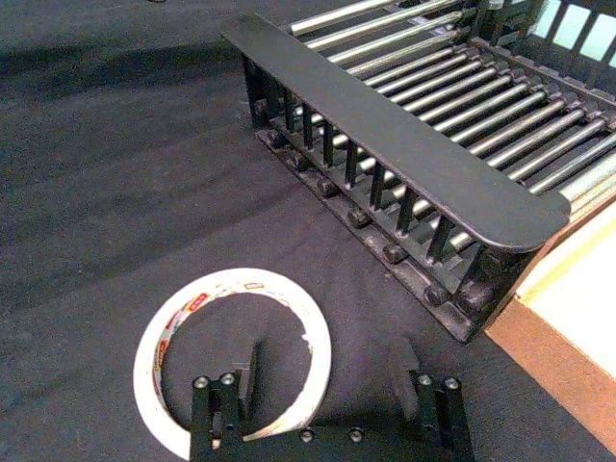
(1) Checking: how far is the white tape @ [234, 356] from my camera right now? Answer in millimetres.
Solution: about 173 millimetres
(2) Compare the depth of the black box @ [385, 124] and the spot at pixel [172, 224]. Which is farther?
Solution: the spot at pixel [172, 224]
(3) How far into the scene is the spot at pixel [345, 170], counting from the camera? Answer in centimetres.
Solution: about 24.3 centimetres
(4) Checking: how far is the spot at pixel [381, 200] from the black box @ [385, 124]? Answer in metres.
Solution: about 0.073 metres
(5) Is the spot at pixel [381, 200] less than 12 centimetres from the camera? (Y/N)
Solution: N
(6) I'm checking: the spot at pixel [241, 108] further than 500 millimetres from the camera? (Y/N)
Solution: N
